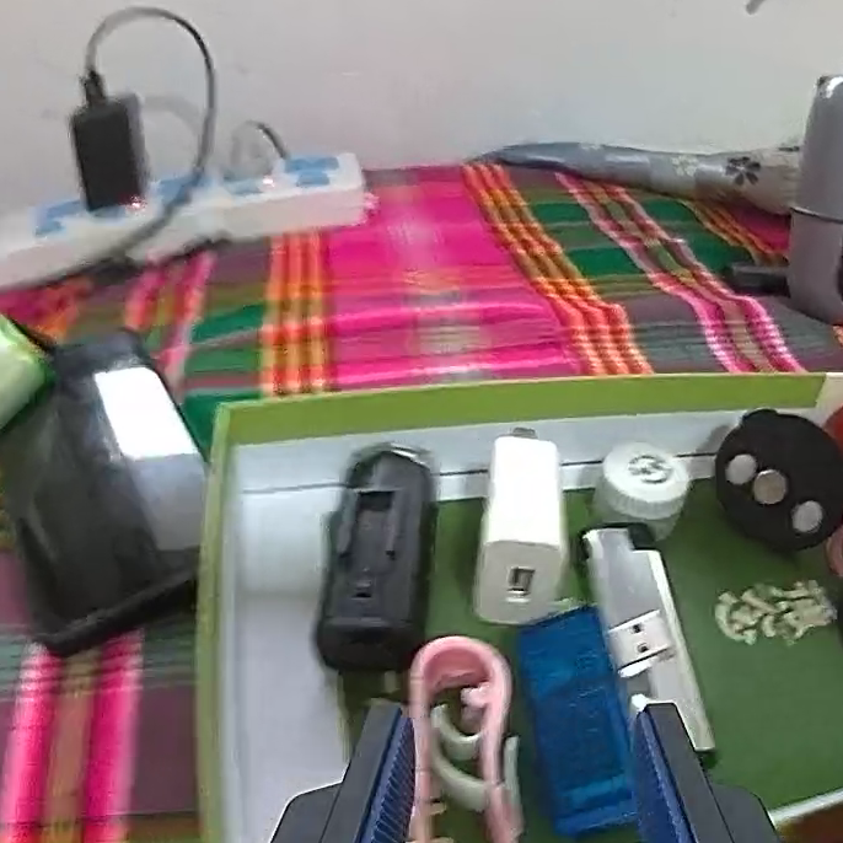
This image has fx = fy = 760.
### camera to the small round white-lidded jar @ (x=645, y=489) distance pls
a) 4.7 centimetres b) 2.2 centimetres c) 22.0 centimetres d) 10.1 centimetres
c)

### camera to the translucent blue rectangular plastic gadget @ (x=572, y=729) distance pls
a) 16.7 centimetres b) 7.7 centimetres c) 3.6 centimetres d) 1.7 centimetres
a)

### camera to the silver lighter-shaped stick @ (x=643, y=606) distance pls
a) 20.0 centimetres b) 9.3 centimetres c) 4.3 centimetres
a)

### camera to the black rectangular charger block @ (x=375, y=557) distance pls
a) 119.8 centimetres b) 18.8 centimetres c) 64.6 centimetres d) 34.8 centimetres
b)

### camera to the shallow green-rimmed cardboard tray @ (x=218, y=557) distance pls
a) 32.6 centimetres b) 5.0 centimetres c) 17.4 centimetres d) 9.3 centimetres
c)

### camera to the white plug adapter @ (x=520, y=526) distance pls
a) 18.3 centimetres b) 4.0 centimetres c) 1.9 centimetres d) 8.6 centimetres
a)

